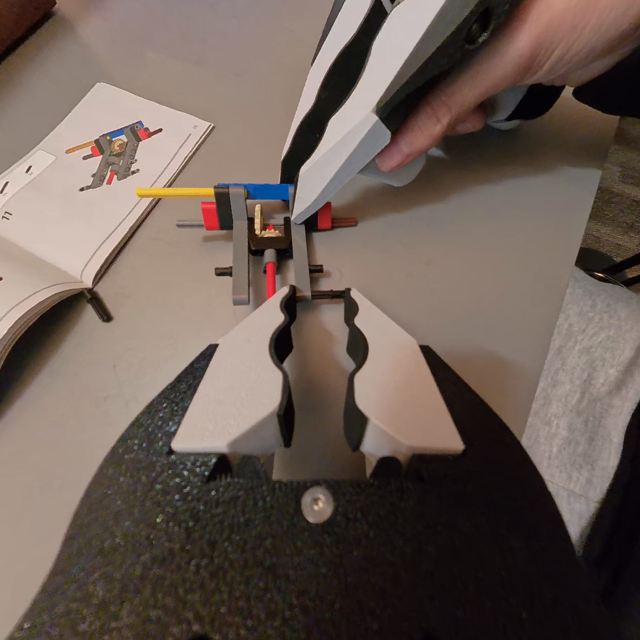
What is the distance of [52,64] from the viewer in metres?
0.213

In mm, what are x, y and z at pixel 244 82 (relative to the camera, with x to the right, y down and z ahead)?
(-56, -176, 199)

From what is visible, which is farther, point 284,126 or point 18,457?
point 284,126

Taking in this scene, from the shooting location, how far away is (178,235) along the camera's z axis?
0.170 meters

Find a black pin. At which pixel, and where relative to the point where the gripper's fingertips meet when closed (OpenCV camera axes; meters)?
(327, 294), offset (0.004, 0.001, -0.008)

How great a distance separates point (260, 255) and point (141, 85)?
17.9 centimetres

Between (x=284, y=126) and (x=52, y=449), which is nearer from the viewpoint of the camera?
(x=52, y=449)

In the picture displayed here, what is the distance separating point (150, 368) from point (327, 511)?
0.137 metres

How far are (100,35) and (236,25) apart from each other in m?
0.113

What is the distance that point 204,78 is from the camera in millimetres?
202

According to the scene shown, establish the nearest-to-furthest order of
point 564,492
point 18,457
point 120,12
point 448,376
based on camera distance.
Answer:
point 448,376, point 18,457, point 564,492, point 120,12

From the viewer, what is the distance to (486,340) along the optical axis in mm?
145

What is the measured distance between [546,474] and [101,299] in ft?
1.016

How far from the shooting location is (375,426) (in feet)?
0.223

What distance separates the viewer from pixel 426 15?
0.303 ft

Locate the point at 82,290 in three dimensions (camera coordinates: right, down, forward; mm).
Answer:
(-140, -18, 158)

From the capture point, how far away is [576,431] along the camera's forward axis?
0.608 ft

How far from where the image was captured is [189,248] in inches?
6.58
